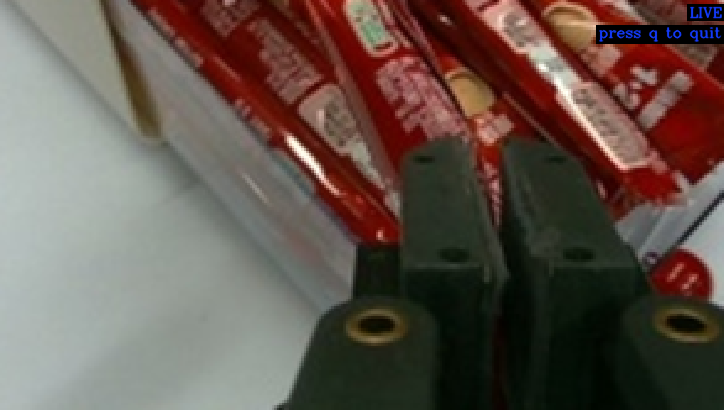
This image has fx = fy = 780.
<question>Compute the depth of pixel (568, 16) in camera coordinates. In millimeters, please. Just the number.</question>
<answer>189</answer>
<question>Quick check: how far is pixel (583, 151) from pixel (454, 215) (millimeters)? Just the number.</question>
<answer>101</answer>
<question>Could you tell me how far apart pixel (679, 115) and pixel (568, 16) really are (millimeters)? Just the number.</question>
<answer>37</answer>
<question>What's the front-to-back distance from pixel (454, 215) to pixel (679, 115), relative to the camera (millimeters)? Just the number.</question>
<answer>98</answer>
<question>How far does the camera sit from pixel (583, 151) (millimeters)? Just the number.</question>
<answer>177</answer>
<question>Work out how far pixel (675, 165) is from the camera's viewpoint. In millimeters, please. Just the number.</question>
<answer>184</answer>
